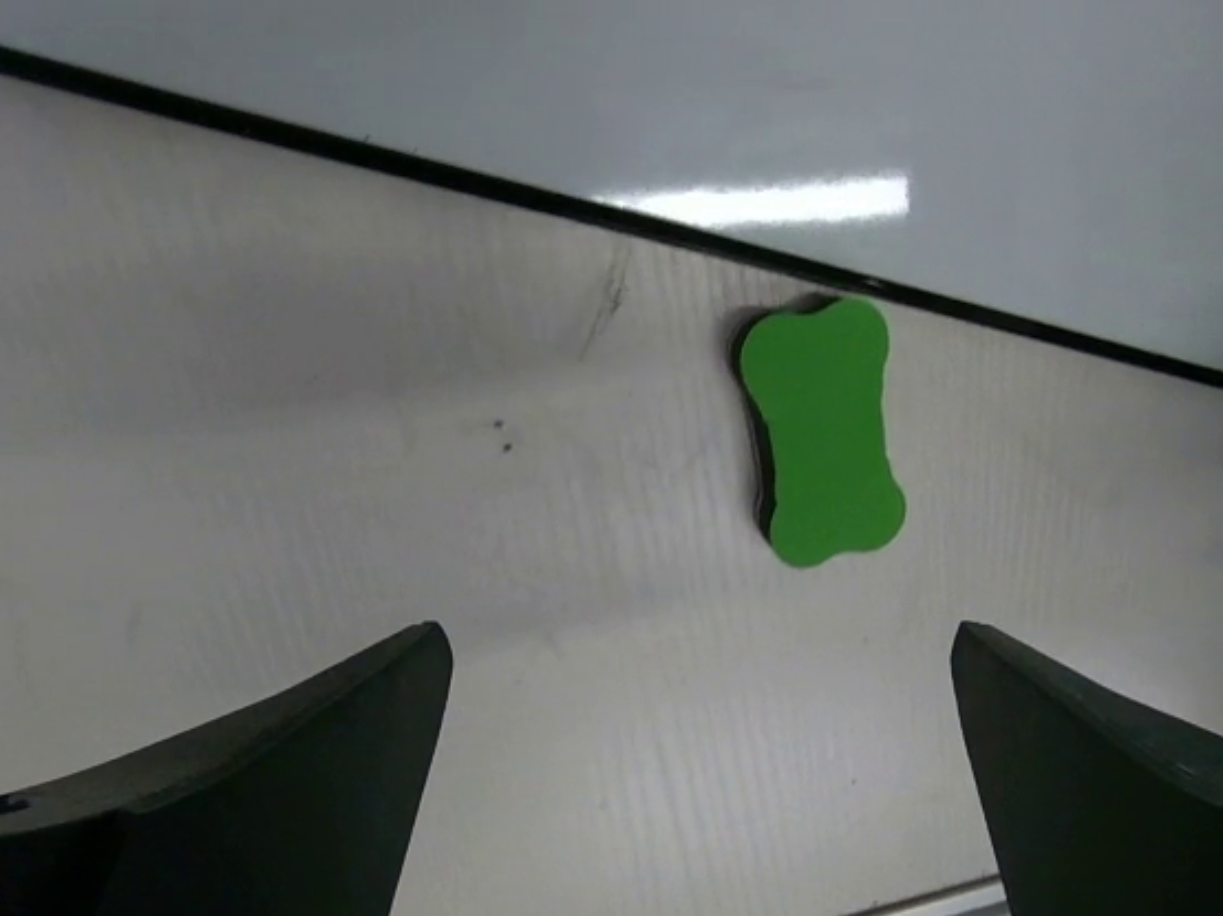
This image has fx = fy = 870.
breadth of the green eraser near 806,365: 3.6 cm
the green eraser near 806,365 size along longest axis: 7.0 cm
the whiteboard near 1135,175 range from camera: 24.6 cm
